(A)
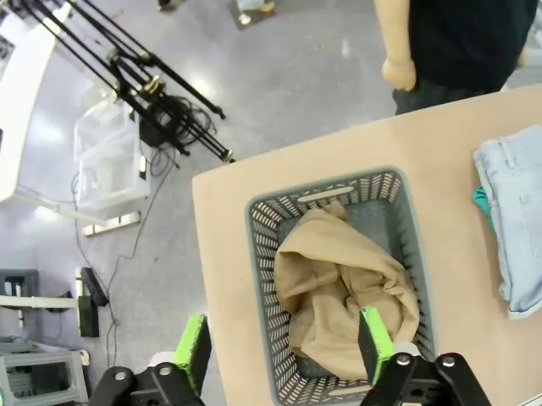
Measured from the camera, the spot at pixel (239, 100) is 1.66 meters away.
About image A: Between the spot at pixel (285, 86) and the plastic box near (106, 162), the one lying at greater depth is the plastic box near (106, 162).
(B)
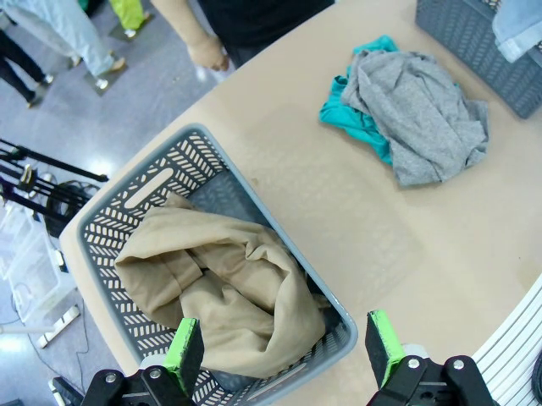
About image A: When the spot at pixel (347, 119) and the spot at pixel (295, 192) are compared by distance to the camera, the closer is the spot at pixel (295, 192).
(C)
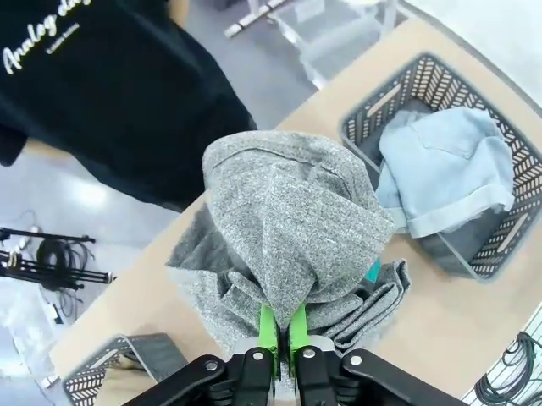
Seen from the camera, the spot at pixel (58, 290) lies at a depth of 1.57 meters.
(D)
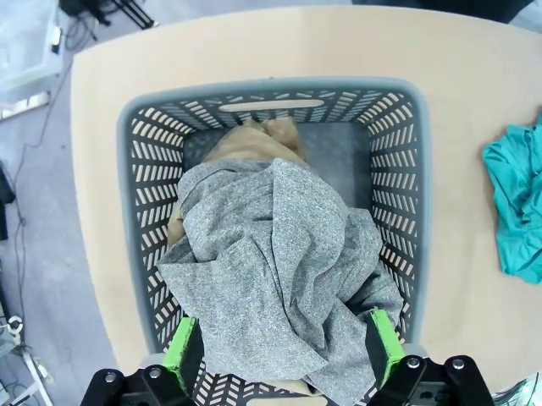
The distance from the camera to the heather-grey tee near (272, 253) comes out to 0.19 meters.
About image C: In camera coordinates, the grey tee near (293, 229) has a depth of 0.12 meters.
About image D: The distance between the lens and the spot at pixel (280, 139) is 0.28 meters.
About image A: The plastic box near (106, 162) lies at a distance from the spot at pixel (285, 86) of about 1.27 meters.
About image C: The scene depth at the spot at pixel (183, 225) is 0.54 meters.
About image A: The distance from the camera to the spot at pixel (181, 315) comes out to 1.47 meters.
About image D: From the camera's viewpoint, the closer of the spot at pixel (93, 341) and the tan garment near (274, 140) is the tan garment near (274, 140).
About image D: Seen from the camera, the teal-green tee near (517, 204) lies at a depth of 0.28 meters.
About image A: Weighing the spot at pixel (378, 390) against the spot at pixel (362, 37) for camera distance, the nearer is the spot at pixel (378, 390).
